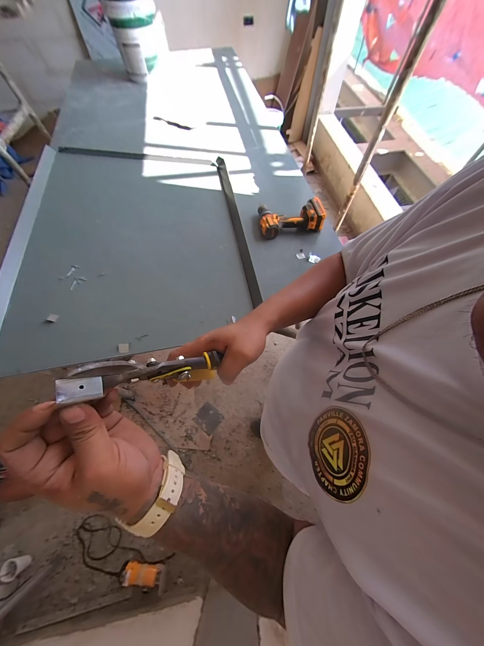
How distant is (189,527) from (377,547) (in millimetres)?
172

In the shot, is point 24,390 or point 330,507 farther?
point 24,390

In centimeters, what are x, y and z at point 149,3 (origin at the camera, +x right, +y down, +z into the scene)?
(-49.2, -170.3, 120.7)

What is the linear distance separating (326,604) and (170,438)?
1275 millimetres

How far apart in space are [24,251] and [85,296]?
0.333m

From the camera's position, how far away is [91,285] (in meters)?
0.774

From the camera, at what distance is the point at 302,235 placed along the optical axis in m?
0.888

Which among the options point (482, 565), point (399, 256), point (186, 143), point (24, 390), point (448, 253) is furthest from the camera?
point (24, 390)

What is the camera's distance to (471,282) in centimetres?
17.7

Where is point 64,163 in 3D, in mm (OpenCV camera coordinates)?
(-822, -738, 1046)

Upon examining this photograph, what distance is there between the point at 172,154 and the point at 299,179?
0.635m

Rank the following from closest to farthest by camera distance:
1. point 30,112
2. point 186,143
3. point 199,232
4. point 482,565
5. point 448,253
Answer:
1. point 482,565
2. point 448,253
3. point 199,232
4. point 186,143
5. point 30,112

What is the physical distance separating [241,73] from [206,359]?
6.825 ft

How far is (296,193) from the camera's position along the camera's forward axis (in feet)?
3.528

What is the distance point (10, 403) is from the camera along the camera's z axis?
4.578ft

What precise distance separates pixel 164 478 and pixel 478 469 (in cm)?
25.3

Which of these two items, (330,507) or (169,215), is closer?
(330,507)

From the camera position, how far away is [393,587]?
5.77 inches

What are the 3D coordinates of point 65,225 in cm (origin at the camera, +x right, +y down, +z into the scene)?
(-70.6, -39.0, 90.4)

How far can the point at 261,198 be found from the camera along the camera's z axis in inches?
40.82

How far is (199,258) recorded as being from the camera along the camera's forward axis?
869 mm

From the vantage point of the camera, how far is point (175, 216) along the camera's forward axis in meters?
0.917

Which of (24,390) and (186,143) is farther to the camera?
(24,390)
